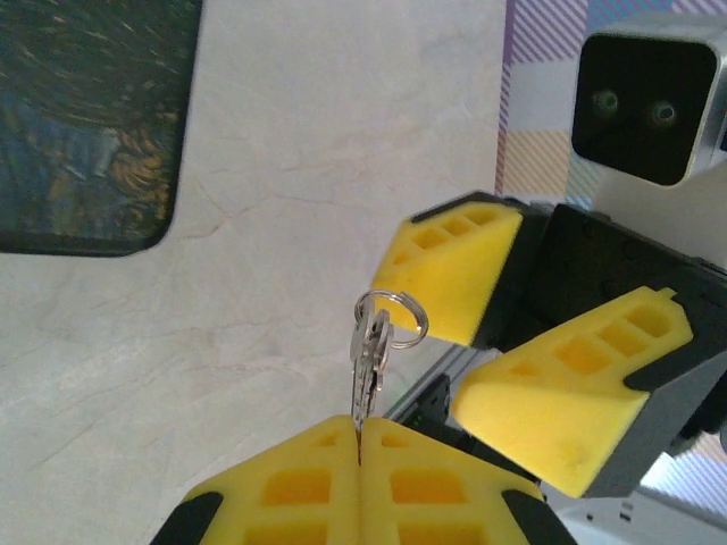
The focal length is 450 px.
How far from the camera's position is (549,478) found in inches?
4.14

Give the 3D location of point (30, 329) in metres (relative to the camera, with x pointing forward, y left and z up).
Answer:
(0.181, 0.134, -0.023)

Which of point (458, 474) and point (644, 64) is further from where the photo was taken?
point (644, 64)

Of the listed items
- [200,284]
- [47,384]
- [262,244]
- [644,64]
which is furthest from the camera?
[262,244]

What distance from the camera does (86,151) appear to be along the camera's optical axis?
0.356ft

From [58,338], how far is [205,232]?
8.6cm

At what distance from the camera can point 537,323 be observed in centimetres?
17.7

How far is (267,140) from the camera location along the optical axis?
0.265 m

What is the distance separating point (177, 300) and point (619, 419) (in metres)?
0.207

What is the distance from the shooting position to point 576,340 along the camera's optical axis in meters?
0.108

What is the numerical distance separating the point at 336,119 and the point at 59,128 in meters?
0.229

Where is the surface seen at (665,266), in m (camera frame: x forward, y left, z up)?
(0.137, -0.095, 0.002)

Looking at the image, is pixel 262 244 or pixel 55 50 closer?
pixel 55 50

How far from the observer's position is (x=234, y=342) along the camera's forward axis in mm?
274

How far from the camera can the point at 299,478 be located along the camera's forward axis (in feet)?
0.232

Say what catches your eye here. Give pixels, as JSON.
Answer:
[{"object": "key", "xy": [365, 368]}]

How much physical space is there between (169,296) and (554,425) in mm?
195

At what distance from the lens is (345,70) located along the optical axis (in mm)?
311
